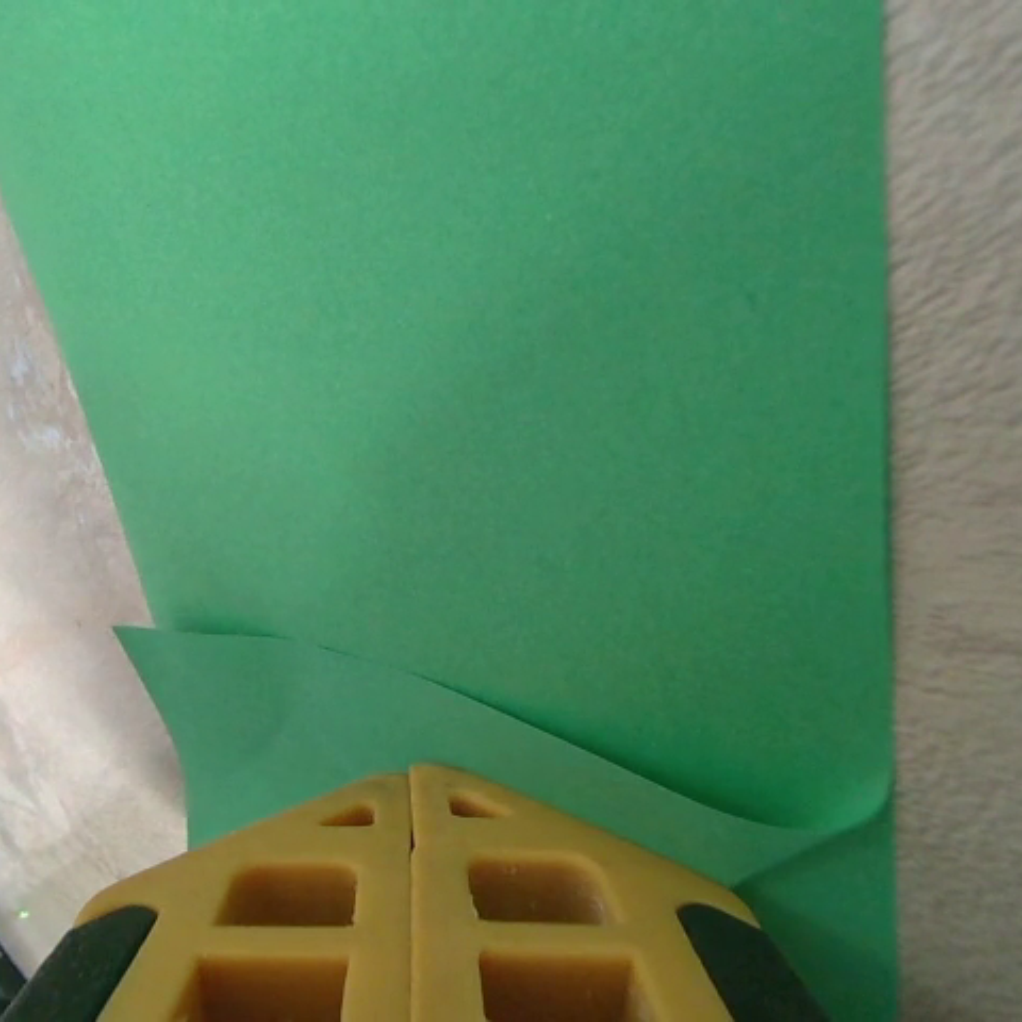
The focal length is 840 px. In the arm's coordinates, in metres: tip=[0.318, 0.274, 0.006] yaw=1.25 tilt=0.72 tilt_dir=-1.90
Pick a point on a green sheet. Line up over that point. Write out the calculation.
Green sheet: at (469, 314)
Where the gripper would land: (429, 801)
Offset right in the picture ≈ 0.005 m
Offset up in the picture ≈ 0.057 m
Picture right, in the arm's axes = (cos(yaw), sin(yaw)) = (cos(1.25), sin(1.25)) = (0.315, 0.949)
Picture up, in the arm's axes = (-sin(yaw), cos(yaw)) = (-0.949, 0.315)
Move = offset right × picture right + offset up × picture up = 0.005 × (0.315, 0.949) + 0.057 × (-0.949, 0.315) = (-0.053, 0.023) m
Target = tip + move = (0.318, 0.274) + (-0.053, 0.023) = (0.265, 0.297) m
Length of the move = √((-0.053)² + 0.023²) = 0.058 m
Lined up before moving (within 0.02 m)? 0.058 ≥ 0.02, so no
